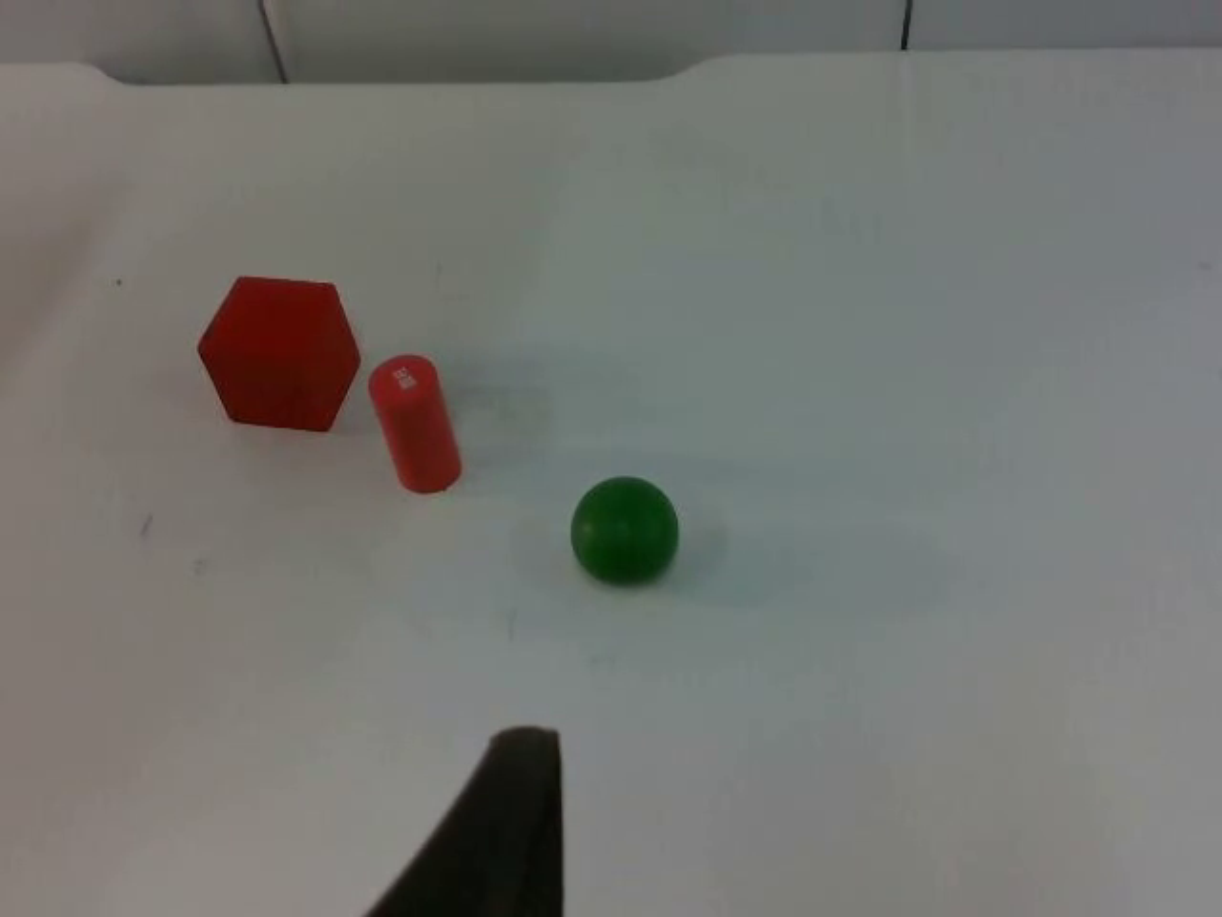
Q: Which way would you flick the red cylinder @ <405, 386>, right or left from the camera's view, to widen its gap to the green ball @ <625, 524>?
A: left
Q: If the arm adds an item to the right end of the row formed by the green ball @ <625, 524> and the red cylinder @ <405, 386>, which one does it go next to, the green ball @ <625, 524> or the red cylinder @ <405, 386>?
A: the green ball
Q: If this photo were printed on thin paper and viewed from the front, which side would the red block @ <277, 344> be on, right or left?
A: left
